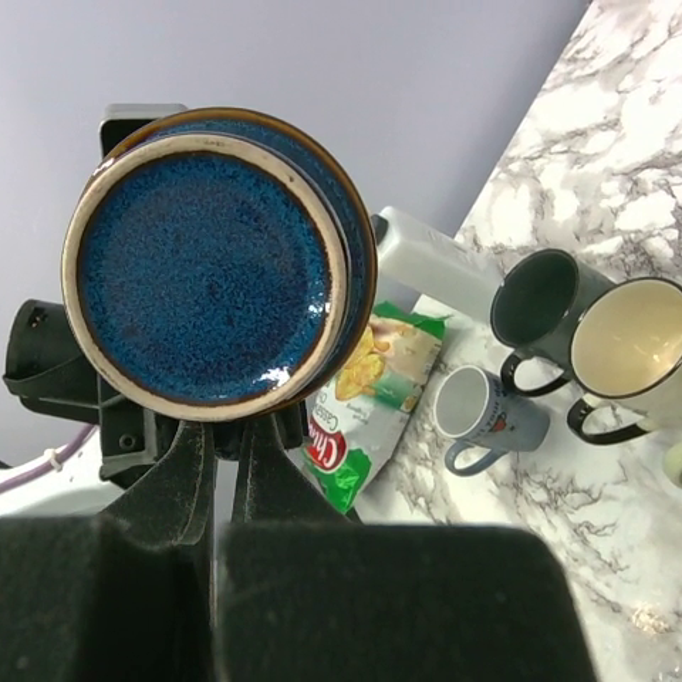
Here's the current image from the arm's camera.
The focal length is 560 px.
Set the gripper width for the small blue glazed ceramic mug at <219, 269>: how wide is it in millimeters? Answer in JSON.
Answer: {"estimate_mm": 58}
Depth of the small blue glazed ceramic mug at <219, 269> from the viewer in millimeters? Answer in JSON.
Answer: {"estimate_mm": 100}
